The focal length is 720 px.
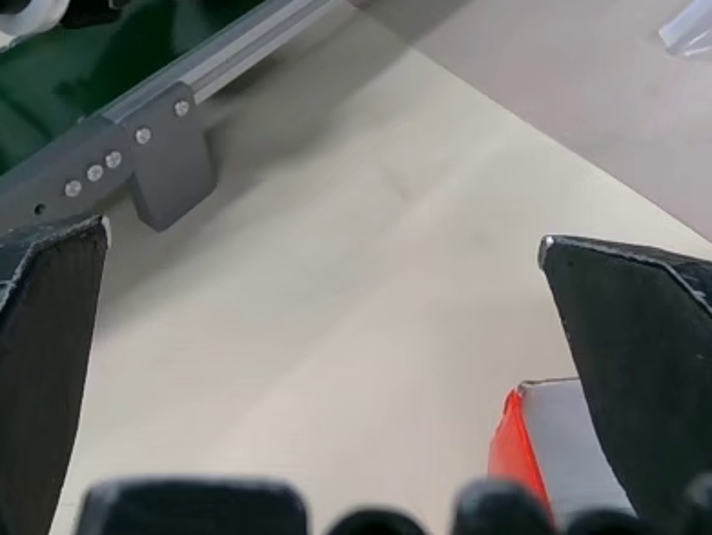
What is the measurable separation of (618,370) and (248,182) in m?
0.287

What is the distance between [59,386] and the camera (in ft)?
0.257

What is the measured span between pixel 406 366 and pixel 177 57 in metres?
0.172

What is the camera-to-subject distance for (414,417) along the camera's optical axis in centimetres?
27.2

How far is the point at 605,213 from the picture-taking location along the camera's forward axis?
33.6 centimetres

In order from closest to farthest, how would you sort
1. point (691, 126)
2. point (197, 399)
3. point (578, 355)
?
point (578, 355) < point (197, 399) < point (691, 126)

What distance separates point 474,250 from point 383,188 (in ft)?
0.186

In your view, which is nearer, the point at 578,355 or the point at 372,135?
the point at 578,355

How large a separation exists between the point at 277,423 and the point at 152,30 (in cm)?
19.6

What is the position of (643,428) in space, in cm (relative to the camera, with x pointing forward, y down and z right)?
(8.6, 1.8, 3.2)

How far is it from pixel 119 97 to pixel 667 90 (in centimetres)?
28.4

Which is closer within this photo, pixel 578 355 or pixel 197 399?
pixel 578 355

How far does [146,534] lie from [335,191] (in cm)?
31.2

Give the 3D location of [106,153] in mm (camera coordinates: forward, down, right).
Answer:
(289, -47, -103)

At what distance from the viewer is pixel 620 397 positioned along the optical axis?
0.299 feet

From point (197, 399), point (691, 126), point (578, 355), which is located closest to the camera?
point (578, 355)

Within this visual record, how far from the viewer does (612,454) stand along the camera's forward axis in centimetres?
9.3

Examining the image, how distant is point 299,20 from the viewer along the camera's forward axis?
14.26 inches

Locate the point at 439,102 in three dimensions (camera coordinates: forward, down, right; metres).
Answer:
(0.397, -0.091, 0.046)

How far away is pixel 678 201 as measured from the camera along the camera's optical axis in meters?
0.339

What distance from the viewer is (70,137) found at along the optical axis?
282 mm

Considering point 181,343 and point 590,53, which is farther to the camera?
point 590,53

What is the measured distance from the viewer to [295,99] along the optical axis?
0.404m
